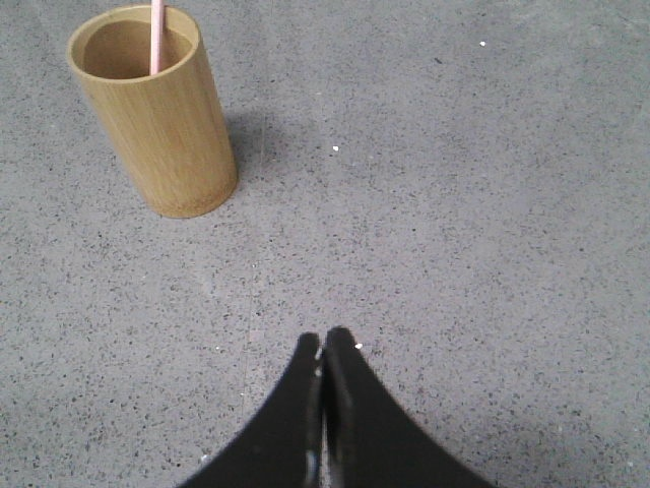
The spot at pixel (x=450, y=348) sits 324 mm from the camera.
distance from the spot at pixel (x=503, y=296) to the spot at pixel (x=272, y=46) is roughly 340 mm
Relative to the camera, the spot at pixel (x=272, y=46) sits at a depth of 517 mm.
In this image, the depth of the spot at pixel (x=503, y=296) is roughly 344 mm.
